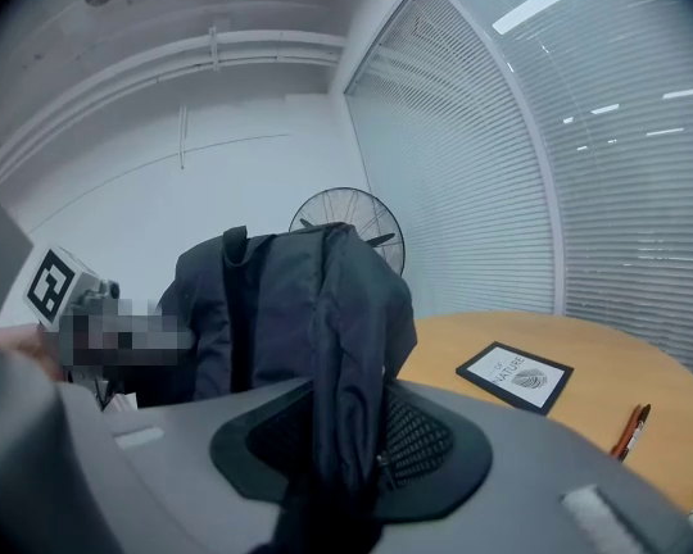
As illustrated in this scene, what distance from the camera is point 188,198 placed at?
1149 mm

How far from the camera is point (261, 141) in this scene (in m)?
1.296

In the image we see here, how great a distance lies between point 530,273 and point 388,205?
2.987 feet

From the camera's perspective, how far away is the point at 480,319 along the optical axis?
548mm

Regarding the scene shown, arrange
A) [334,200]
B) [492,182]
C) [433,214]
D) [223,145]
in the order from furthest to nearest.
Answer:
[223,145], [334,200], [433,214], [492,182]

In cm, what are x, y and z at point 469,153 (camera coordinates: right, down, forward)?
(48.9, -50.9, 62.9)

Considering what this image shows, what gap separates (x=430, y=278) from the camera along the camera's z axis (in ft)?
3.409

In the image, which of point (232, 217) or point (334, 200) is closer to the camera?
point (334, 200)

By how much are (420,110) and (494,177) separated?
522mm

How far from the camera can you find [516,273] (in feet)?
1.921

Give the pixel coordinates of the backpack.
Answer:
[339,346]

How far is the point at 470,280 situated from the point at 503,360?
1.819 feet

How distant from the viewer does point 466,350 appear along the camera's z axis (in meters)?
0.421

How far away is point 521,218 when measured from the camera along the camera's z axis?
0.522 metres

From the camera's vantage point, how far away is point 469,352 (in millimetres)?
413

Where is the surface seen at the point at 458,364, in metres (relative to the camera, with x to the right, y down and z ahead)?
(0.258, 0.202, 0.381)

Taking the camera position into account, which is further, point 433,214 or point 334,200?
point 334,200

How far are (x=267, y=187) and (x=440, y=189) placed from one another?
1.182m
